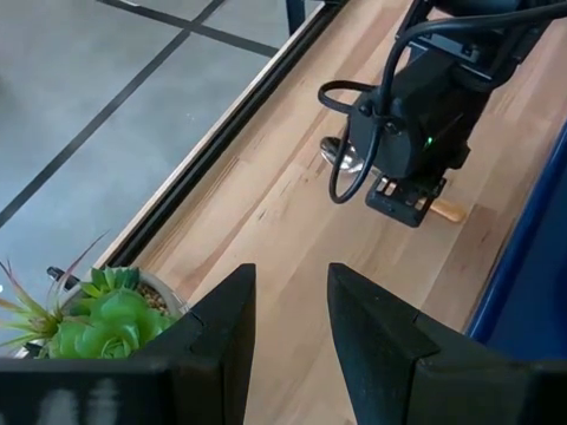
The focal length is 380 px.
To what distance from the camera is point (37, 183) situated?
1.728 metres

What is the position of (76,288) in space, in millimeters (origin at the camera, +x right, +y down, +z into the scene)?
(-182, 67, 324)

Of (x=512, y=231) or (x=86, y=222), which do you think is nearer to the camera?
(x=512, y=231)

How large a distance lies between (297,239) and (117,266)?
0.227 m

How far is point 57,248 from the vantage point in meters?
1.536

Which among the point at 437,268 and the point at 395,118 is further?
the point at 437,268

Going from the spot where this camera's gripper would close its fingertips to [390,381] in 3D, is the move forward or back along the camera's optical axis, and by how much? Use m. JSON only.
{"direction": "back", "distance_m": 0.041}

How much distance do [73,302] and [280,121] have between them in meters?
0.370

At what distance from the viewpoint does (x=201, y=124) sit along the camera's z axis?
174.6 centimetres

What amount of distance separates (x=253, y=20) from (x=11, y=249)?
1.650m

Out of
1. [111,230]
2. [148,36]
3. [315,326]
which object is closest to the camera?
[315,326]

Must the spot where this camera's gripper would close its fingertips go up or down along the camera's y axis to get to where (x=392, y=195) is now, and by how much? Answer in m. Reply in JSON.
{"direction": "up", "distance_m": 0.036}

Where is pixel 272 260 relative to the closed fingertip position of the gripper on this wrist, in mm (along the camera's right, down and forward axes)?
(-18, 37, 346)

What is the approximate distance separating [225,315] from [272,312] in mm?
365

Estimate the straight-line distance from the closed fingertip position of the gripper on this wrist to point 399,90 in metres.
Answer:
0.195

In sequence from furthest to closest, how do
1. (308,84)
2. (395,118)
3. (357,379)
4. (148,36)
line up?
(148,36), (308,84), (395,118), (357,379)

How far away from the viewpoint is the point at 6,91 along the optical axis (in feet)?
6.890

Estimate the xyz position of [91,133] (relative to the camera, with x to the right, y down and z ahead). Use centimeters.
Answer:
(-95.1, -38.8, 183.5)

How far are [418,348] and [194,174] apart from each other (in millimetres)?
487

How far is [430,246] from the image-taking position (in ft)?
1.442

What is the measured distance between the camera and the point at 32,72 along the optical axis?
2.151 meters

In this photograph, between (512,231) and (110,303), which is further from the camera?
(512,231)

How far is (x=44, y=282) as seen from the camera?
1.468m

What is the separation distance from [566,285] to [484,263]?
0.075 meters

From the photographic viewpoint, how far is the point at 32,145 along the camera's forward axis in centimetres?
185.8

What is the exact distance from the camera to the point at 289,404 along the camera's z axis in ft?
1.243

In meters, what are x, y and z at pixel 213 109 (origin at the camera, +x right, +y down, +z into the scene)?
(-0.333, -0.485, 1.783)
